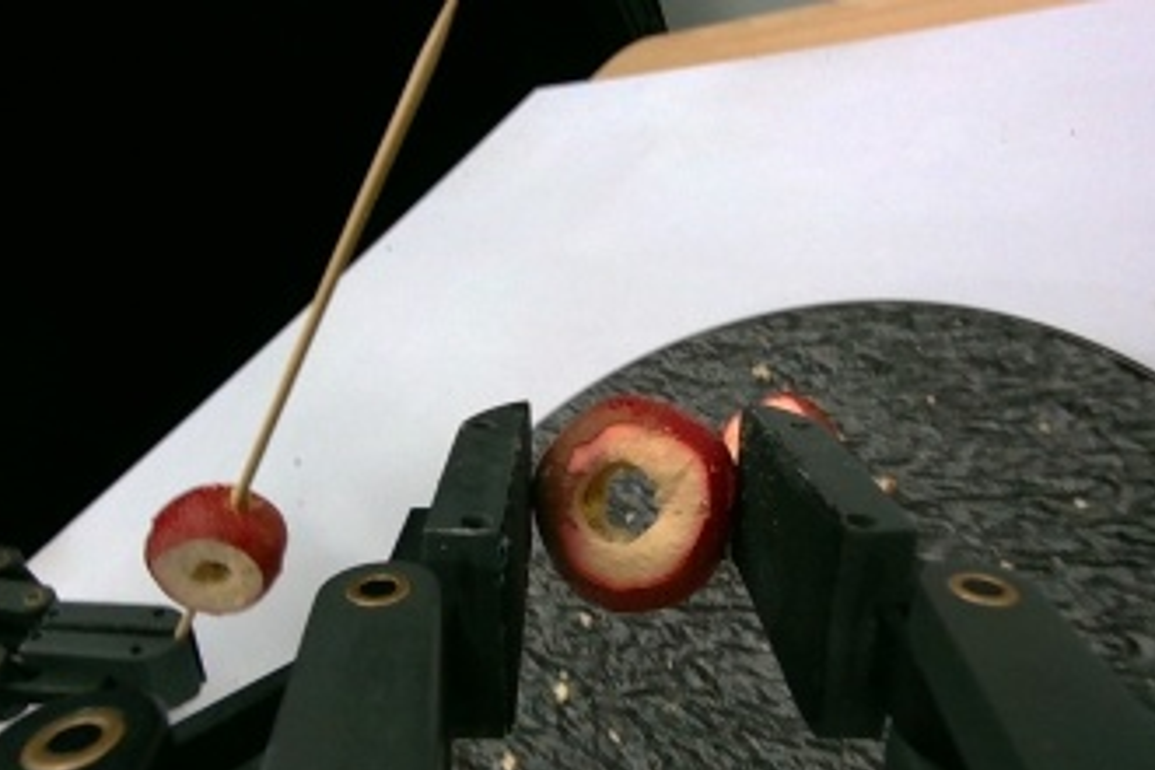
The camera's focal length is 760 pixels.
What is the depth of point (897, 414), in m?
0.19
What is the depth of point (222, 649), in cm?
29.7
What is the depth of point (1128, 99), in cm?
24.8
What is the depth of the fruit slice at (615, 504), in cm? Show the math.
True span ≈ 2.2 cm
Edge pixels: (537, 504), (729, 504)
Span in pixels = 729 - 537 = 192 px
Distance from the camera = focal length * true span / span in pixels = 760 * 2.2 / 192 = 8.7 cm
